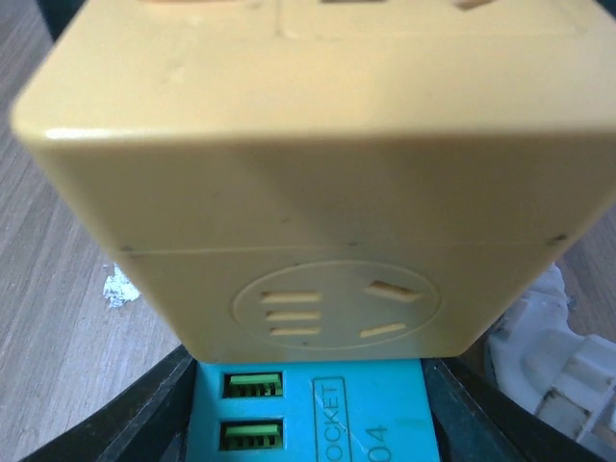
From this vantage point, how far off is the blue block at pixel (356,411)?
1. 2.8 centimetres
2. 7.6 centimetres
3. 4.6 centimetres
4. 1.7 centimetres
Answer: 2
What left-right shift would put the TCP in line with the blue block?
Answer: Right by 0.9 centimetres.
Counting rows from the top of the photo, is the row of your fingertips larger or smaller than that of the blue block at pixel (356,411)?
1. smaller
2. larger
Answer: 1
